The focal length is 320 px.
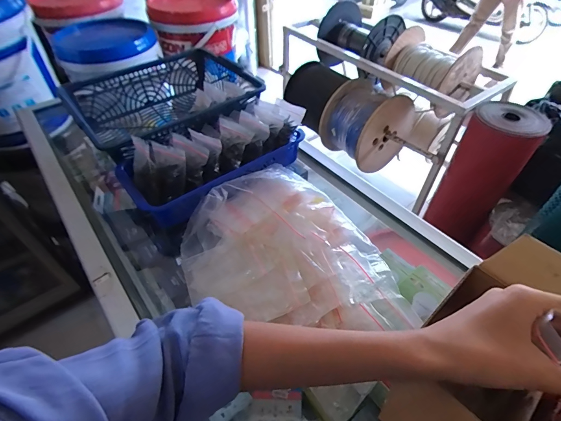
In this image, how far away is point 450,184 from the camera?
126.5cm

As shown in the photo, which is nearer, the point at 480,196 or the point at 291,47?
the point at 480,196

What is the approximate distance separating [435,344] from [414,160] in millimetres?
2050

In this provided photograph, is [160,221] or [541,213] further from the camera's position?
[541,213]

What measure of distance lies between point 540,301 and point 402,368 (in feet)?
0.332

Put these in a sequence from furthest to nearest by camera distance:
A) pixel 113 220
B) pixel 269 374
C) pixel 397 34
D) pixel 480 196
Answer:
pixel 397 34 → pixel 480 196 → pixel 113 220 → pixel 269 374

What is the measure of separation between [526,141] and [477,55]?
1.287 ft

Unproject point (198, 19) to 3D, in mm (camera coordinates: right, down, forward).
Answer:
(-280, -649, 1077)

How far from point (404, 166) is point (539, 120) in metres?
1.060

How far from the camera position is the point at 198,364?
238mm

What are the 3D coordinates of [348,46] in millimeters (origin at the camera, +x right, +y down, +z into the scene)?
(330, -792, 1533)

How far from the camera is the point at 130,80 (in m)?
0.622

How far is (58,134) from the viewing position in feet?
3.121

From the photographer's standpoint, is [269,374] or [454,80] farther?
[454,80]

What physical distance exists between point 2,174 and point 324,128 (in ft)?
3.858

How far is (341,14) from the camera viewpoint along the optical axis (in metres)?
1.504

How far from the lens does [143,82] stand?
639mm

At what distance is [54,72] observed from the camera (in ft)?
3.445

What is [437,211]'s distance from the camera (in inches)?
53.19

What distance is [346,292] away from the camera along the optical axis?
33.0 centimetres

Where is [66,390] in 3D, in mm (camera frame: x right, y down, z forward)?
(-130, 109, 192)

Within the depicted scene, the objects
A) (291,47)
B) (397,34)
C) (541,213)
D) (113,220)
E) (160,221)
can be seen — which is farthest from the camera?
(291,47)

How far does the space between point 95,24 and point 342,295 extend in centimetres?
131.5
